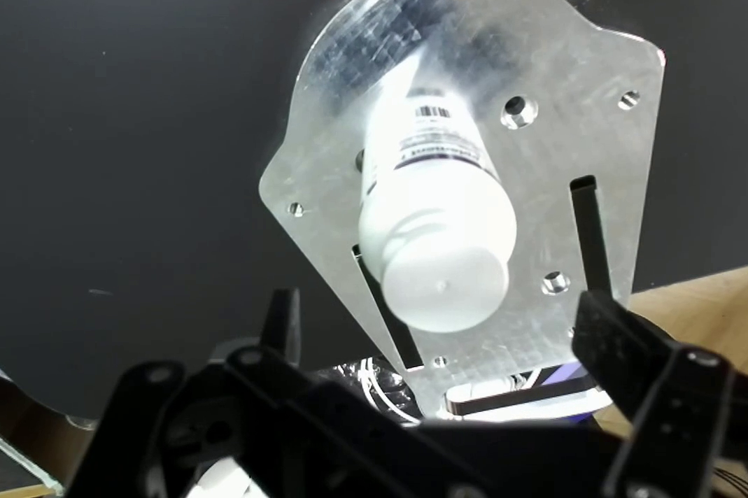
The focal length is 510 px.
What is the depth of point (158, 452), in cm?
8.6
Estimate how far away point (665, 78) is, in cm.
23.3
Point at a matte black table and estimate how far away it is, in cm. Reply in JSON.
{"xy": [103, 170], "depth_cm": 27.9}
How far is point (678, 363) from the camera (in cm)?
11.3
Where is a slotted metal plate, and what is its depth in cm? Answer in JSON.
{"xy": [615, 134], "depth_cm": 23.2}
